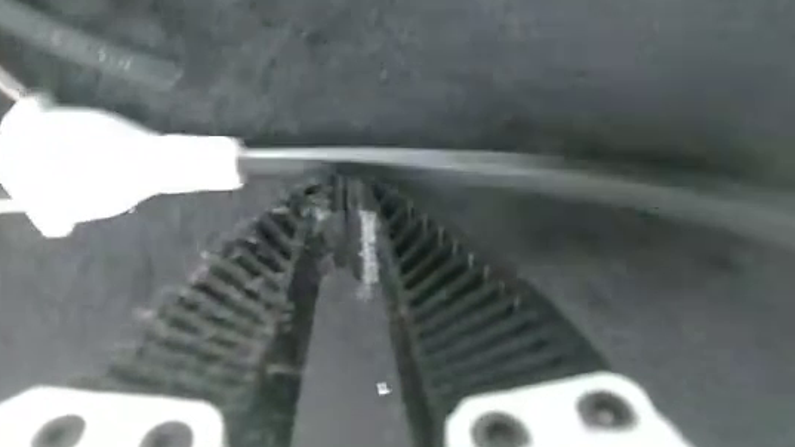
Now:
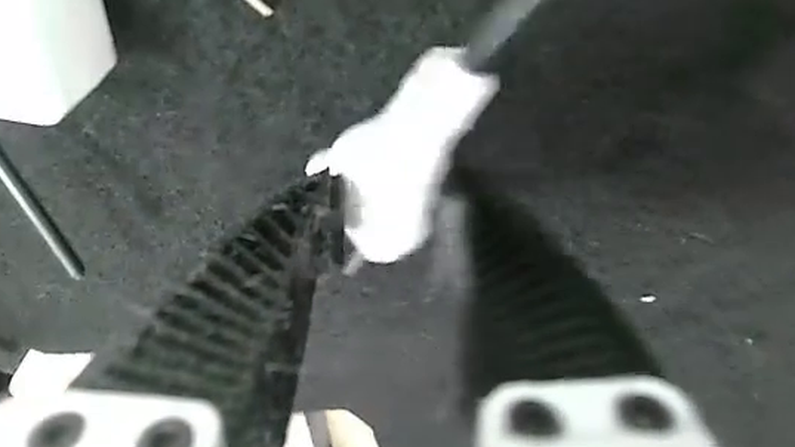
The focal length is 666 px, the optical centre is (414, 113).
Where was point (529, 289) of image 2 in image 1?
on the gripper
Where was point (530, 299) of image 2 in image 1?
on the gripper
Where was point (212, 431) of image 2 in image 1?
on the gripper
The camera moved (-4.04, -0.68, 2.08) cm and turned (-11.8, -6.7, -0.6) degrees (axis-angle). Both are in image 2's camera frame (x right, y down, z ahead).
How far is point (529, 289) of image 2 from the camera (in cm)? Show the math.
Same point in image 1: it moves with the camera, so can't triangulate
Estimated depth ≈ 9.9 cm
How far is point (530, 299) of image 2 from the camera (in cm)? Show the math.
Same point in image 1: it moves with the camera, so can't triangulate
Estimated depth ≈ 9.7 cm
